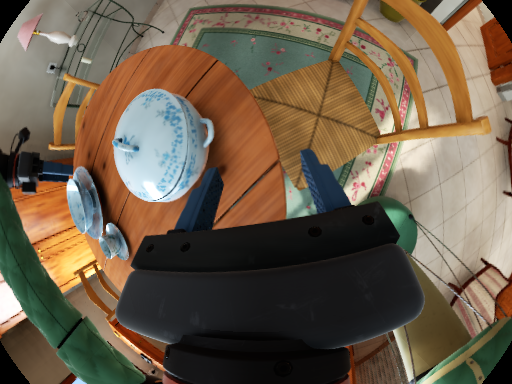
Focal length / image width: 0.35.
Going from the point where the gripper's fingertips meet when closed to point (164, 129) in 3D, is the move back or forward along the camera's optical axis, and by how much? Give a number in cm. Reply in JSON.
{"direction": "forward", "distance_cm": 8.7}

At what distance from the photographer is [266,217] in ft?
1.217

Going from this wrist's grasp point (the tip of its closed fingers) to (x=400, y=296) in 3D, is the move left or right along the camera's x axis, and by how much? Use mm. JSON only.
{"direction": "right", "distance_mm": 35}

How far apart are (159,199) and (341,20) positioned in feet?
5.030

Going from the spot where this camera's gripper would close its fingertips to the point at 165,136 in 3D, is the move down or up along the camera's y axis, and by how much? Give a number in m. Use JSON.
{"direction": "up", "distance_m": 0.064}

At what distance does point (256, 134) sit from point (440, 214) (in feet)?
5.011

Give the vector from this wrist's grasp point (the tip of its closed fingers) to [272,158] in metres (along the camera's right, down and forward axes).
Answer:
(0.029, -0.045, 0.192)

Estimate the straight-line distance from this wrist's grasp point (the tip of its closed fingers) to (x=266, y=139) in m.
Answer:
0.205

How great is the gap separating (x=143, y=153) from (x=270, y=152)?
231 mm

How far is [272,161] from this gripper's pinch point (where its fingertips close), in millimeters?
199

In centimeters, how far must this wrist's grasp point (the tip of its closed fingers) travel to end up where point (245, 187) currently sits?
21.9

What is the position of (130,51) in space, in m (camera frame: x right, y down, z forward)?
(-1.298, -1.453, 1.104)

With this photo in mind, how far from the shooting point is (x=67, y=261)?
0.878 meters

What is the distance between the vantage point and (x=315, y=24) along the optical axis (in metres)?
0.799

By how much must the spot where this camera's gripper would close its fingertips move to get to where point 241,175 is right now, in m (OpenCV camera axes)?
(-0.033, -0.013, 0.214)

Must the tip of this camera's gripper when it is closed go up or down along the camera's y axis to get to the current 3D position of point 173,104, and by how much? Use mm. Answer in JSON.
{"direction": "up", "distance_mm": 120}

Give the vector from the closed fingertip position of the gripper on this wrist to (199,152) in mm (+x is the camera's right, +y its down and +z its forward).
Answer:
(-97, -45, 130)

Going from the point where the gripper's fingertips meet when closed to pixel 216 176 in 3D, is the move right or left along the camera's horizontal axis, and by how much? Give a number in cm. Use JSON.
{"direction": "left", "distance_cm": 3.6}

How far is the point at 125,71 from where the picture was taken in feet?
1.277

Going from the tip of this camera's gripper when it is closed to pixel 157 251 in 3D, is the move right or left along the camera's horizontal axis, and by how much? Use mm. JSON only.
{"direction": "left", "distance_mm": 46}
